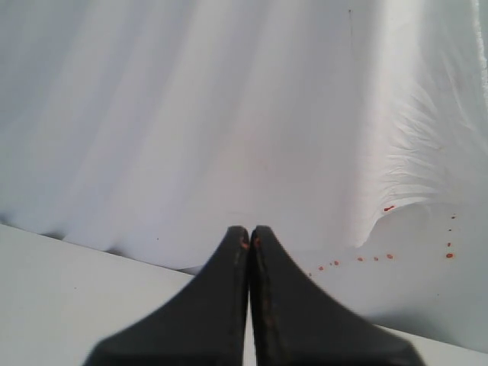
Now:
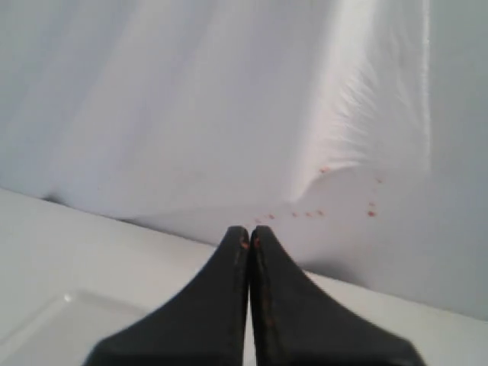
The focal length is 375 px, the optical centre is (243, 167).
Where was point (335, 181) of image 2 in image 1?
[402, 219]
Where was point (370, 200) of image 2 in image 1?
[445, 239]
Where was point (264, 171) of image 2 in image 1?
[321, 214]
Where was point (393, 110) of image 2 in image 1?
[458, 137]
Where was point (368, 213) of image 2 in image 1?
[445, 255]
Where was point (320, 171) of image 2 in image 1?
[384, 209]
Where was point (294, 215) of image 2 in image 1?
[360, 260]
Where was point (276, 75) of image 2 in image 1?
[323, 113]
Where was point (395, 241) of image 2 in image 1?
[482, 284]
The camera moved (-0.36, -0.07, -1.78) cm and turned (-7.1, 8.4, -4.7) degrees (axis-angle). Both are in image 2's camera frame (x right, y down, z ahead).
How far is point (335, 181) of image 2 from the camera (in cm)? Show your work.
In image 1: (402, 219)
Lens distortion: small
With the camera's turn undone = (402, 219) rotated by (7.1, -8.4, 4.7) degrees = (337, 181)
Shift in x = 337 - 335 = 2 px, too small to triangulate
Depth by eye ≈ 60.2 cm
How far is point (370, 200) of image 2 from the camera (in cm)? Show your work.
In image 1: (445, 239)
Lens distortion: small
With the camera's turn undone = (445, 239) rotated by (7.1, -8.4, 4.7) degrees = (372, 202)
Shift in x = 372 - 370 = 2 px, too small to triangulate
Depth by eye ≈ 59.9 cm
